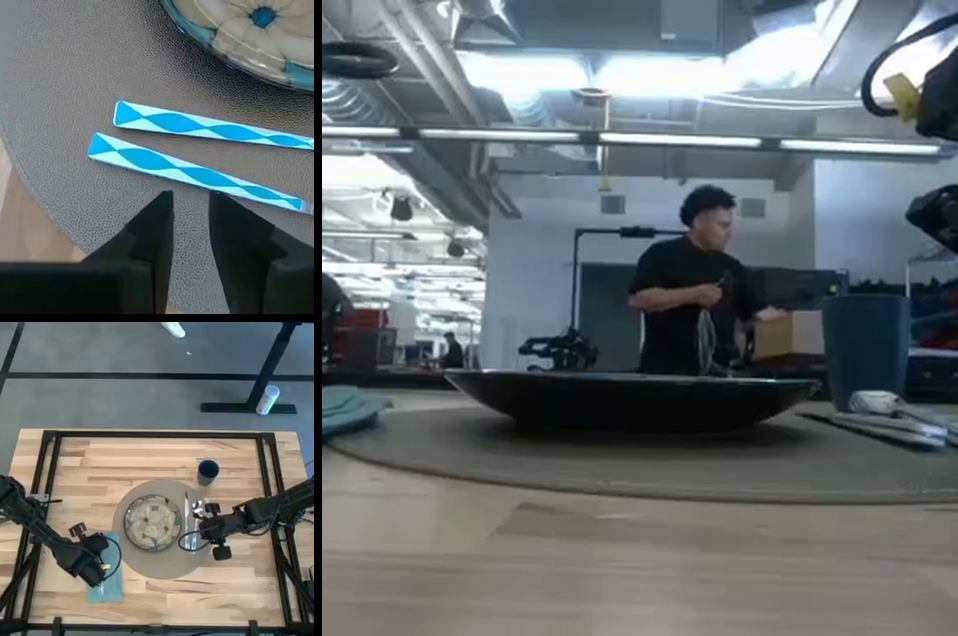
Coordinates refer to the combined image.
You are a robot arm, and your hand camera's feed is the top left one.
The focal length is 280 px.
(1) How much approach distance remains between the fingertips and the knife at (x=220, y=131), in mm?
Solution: About 66 mm.
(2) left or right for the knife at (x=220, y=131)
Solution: Right.
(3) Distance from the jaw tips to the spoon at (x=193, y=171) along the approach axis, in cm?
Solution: About 5.3 cm.
